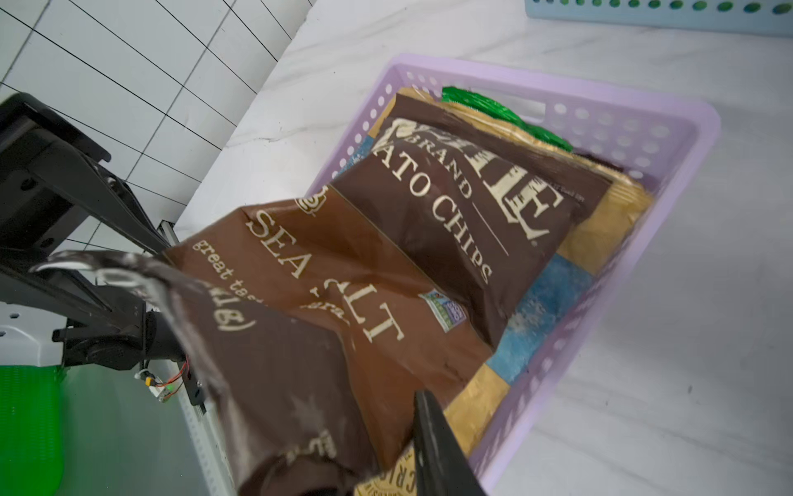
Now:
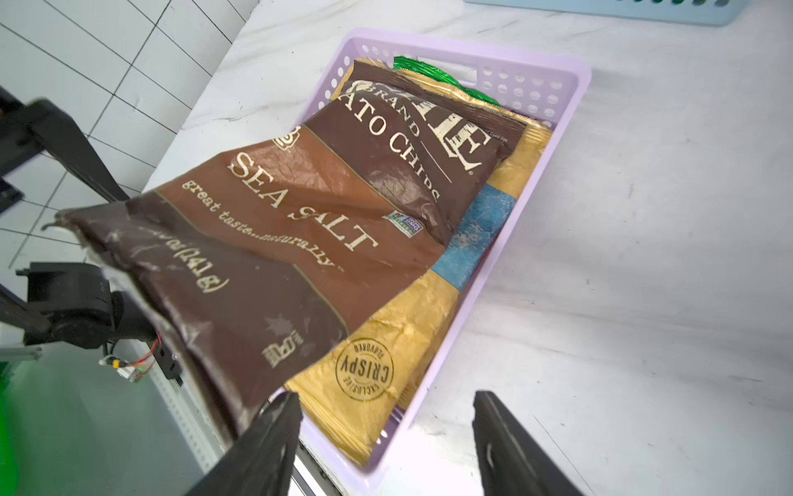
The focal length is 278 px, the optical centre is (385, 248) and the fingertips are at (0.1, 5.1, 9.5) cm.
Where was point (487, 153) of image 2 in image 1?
[557, 217]
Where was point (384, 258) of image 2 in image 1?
[407, 360]
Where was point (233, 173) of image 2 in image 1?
[251, 231]
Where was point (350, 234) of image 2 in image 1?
[373, 316]
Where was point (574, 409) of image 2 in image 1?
out of view
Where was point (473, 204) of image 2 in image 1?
[534, 283]
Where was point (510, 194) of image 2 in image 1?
[585, 268]
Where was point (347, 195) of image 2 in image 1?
[378, 264]
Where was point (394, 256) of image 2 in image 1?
[420, 357]
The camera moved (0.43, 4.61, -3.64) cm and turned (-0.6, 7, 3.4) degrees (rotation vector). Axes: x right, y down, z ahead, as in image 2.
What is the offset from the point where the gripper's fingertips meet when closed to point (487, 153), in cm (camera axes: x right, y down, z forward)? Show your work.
Match in image 1: (557, 217)
Lens distortion: small
Corrected for the turn = (557, 217) rotated by (0.6, -7, -3.4) degrees = (511, 208)
Shift in y = 208 - 153 = 55 px
Pixels from centre = 208 - 248 = -40 px
Depth = (focal length * move down - pixels from centre * move ahead) / shift = (278 * 4.61 - (-40) * (-3.64)) / 55 = (1281.58 - 145.6) / 55 = 1135.98 / 55 = 20.7 cm
Right of the camera ≈ 7.6 cm
Down from the camera ≈ -6.7 cm
From the fingertips = (right, down, depth) - fingertips = (7.6, -6.7, 20.7) - (0.1, 5.1, 9.5) = (7.5, -11.8, 11.2) cm
If I closed now, would that point be between the fingertips? no
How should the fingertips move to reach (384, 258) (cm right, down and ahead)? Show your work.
Match in image 1: (407, 360)
Lens distortion: small
Corrected for the turn = (407, 360) rotated by (0.6, -7, -3.4) degrees = (379, 356)
Shift in y = 356 - 258 = 98 px
Pixels from centre = 356 - 248 = 108 px
Depth = (focal length * move down - pixels from centre * move ahead) / shift = (278 * 4.61 - 108 * (-3.64)) / 98 = (1281.58 - (-393.12)) / 98 = 1674.7 / 98 = 17.1 cm
Right of the camera = (x - centre x) * depth / focal length = (384 - 385) * 17.1 / 278 = -0.1 cm
Down from the camera = (y - centre y) * depth / focal length = (258 - 248) * 17.1 / 278 = 0.6 cm
From the fingertips = (right, down, depth) - fingertips = (-0.1, 0.6, 17.1) - (0.1, 5.1, 9.5) = (-0.2, -4.5, 7.6) cm
If I closed now, would that point be between the fingertips? no
